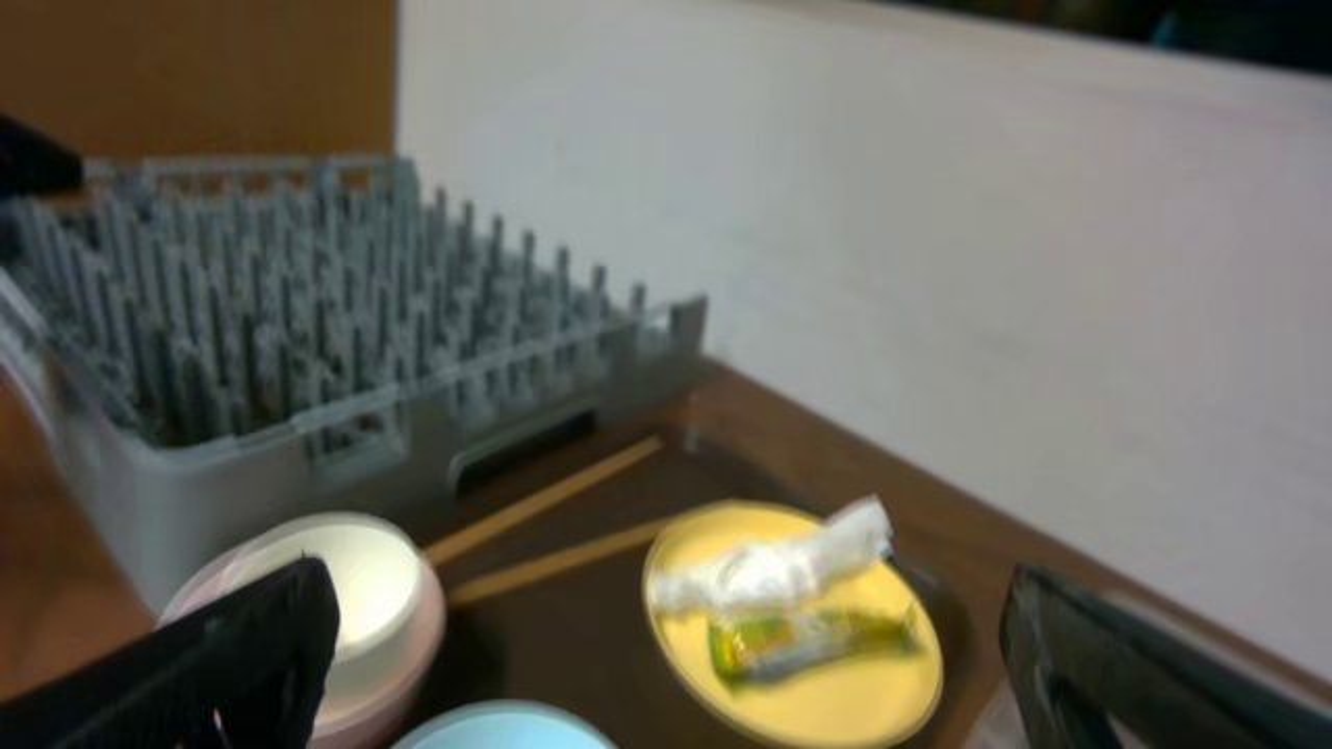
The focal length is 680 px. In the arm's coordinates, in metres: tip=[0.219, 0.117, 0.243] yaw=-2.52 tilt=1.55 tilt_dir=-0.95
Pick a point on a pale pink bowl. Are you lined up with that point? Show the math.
Pale pink bowl: at (348, 714)
Going straight down, the gripper lands: below the image
Error right in the image: about -0.103 m
Error up in the image: about 0.118 m
Image right, in the arm's axes = (cos(yaw), sin(yaw)) = (cos(-2.52), sin(-2.52)) = (-0.813, -0.582)
Image up, in the arm's axes = (-sin(yaw), cos(yaw)) = (0.582, -0.813)
Move = error right * image right + error up * image up = -0.103 * (-0.813, -0.582) + 0.118 * (0.582, -0.813) = (0.152, -0.036) m
Goal = tip + move = (0.219, 0.117) + (0.152, -0.036) = (0.371, 0.081) m
Length of the move = sqrt(0.152^2 + (-0.036)^2) = 0.156 m
Lined up (within 0.02 m)? 0.156 >= 0.02, so no
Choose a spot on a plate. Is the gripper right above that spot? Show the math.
Plate: at (854, 704)
Going straight down, the gripper lands: below the image
Error right in the image: about 0.146 m
Error up in the image: about 0.190 m
Image right, in the arm's axes = (cos(yaw), sin(yaw)) = (cos(-2.52), sin(-2.52)) = (-0.813, -0.582)
Image up, in the arm's axes = (-sin(yaw), cos(yaw)) = (0.582, -0.813)
Move = error right * image right + error up * image up = 0.146 * (-0.813, -0.582) + 0.190 * (0.582, -0.813) = (-0.008, -0.239) m
Goal = tip + move = (0.219, 0.117) + (-0.008, -0.239) = (0.211, -0.122) m
Length of the move = sqrt((-0.008)^2 + (-0.239)^2) = 0.239 m
Lined up (within 0.02 m)? 0.239 >= 0.02, so no
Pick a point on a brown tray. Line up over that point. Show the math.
Brown tray: at (548, 637)
Going straight down, the gripper lands: below the image
Error right in the image: about -0.030 m
Error up in the image: about 0.211 m
Image right, in the arm's axes = (cos(yaw), sin(yaw)) = (cos(-2.52), sin(-2.52)) = (-0.813, -0.582)
Image up, in the arm's axes = (-sin(yaw), cos(yaw)) = (0.582, -0.813)
Move = error right * image right + error up * image up = -0.030 * (-0.813, -0.582) + 0.211 * (0.582, -0.813) = (0.147, -0.154) m
Goal = tip + move = (0.219, 0.117) + (0.147, -0.154) = (0.366, -0.037) m
Length of the move = sqrt(0.147^2 + (-0.154)^2) = 0.213 m
Lined up before moving (within 0.02 m)? 0.213 >= 0.02, so no
